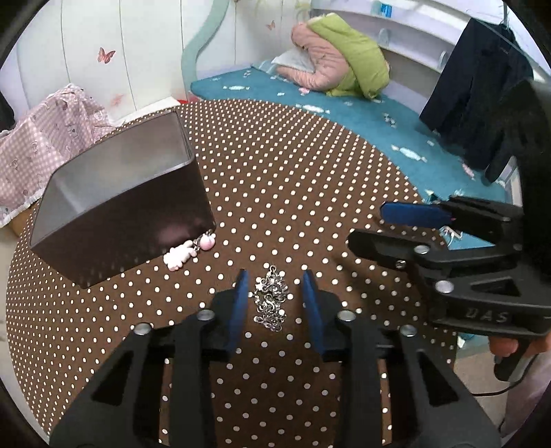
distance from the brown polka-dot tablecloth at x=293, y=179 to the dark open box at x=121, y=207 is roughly 147 millimeters
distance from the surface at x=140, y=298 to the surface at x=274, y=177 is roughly 156 millimeters
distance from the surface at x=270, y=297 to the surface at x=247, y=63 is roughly 1750 millimeters
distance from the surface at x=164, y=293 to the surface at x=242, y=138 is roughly 189 millimeters
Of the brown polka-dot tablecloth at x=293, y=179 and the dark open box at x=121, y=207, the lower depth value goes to the dark open box.
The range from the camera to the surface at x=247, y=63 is 1294 millimeters.
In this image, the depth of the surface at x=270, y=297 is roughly 129 millimeters.
